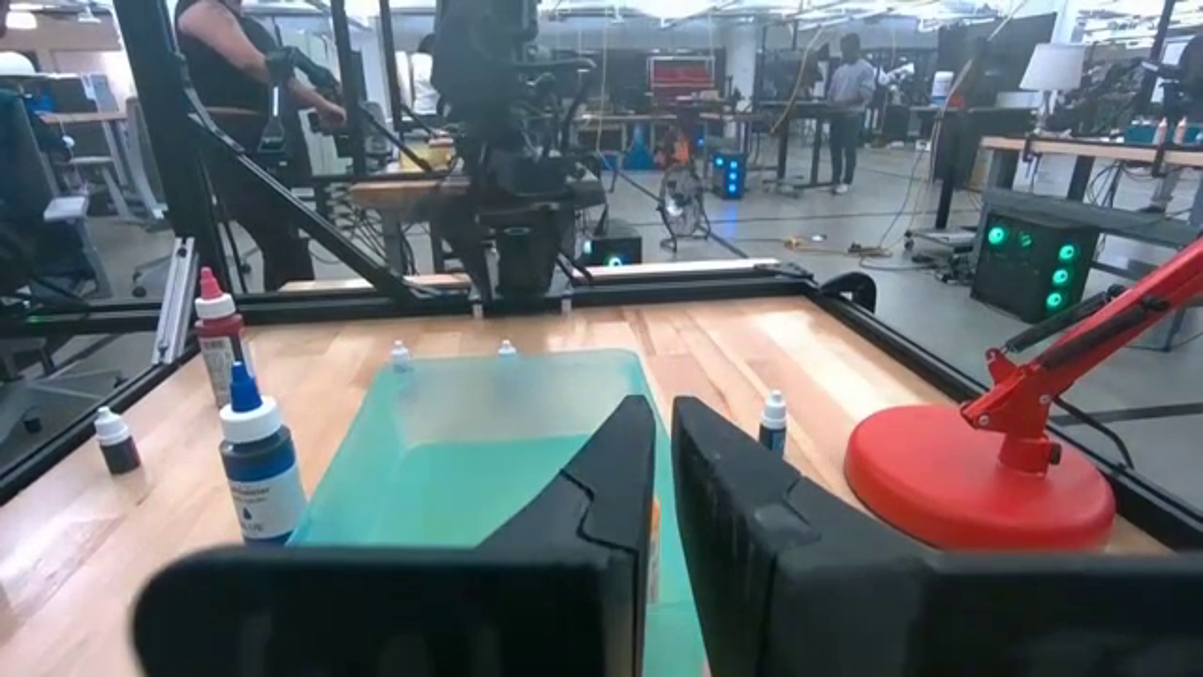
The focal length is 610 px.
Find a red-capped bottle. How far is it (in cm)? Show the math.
Position in the image: (218, 320)
Edges: (198, 340), (242, 331)
Size in the image = √((242 − 198)² + (340 − 331)²) = 45 px
Physical size ≈ 2.6 cm
Distance = focal length × physical size ÷ size in the image = 610 × 2.6 ÷ 45 = 35.2 cm
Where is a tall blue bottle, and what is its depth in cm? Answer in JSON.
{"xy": [256, 448], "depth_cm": 27.7}
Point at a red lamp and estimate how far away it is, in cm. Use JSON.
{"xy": [963, 472], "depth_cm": 37.6}
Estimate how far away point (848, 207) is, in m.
4.459
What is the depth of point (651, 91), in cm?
413.5
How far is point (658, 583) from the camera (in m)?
0.325
